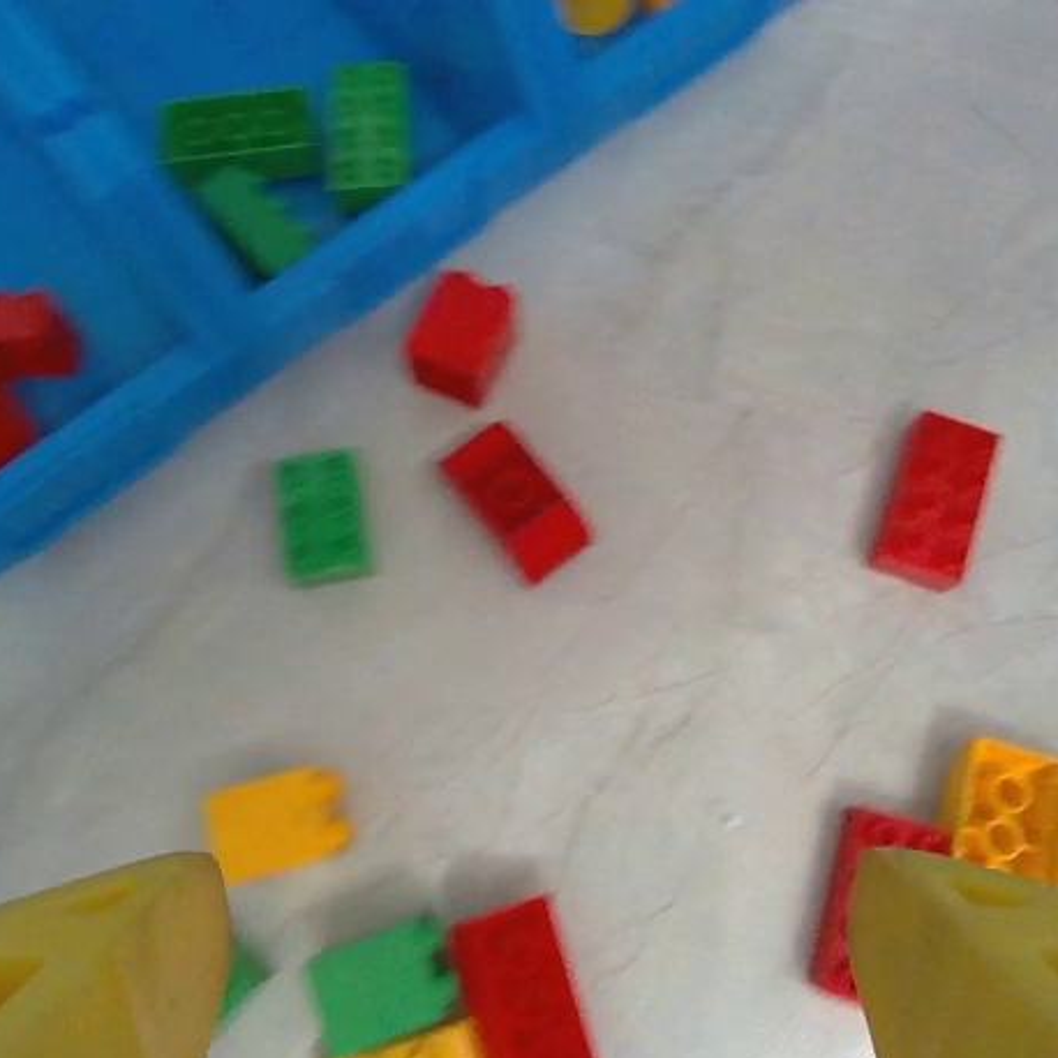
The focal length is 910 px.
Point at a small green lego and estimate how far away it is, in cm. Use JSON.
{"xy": [262, 132], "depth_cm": 38.5}
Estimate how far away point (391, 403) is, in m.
0.377
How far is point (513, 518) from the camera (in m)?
0.343
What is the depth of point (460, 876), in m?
0.328
